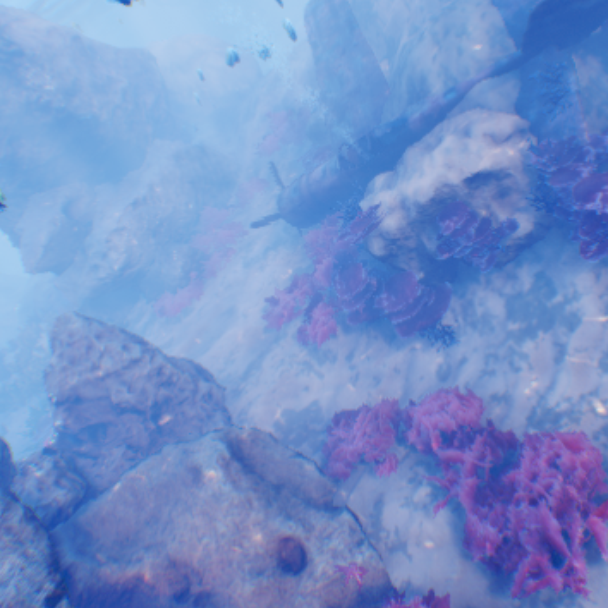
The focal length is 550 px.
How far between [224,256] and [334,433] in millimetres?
10860

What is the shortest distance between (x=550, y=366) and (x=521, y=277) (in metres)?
2.01

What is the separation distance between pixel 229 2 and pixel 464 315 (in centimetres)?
5212

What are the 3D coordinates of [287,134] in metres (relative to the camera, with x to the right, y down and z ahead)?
(-0.64, -7.04, 22.04)

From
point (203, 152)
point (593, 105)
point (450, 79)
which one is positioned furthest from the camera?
point (203, 152)

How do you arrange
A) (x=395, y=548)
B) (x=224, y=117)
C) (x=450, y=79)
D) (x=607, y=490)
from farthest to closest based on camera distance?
(x=224, y=117)
(x=450, y=79)
(x=395, y=548)
(x=607, y=490)

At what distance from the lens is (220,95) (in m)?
29.9

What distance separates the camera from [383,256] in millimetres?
11809

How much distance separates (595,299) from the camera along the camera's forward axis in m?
8.97

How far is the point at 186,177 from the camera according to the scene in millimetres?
22004

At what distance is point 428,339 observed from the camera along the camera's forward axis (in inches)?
451

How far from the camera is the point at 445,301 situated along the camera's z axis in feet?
36.6

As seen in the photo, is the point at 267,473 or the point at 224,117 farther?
the point at 224,117

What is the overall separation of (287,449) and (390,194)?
542 cm

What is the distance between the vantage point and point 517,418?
28.6 feet

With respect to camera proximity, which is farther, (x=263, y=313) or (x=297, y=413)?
(x=263, y=313)

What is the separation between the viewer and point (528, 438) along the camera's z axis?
25.4 feet

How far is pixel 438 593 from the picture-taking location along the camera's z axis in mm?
7323

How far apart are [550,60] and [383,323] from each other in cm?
655

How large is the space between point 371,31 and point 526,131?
951 cm

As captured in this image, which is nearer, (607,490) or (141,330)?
(607,490)

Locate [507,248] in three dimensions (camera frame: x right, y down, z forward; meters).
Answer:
(4.03, -1.12, 10.43)

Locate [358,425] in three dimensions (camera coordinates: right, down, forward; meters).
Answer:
(1.01, 2.07, 10.15)
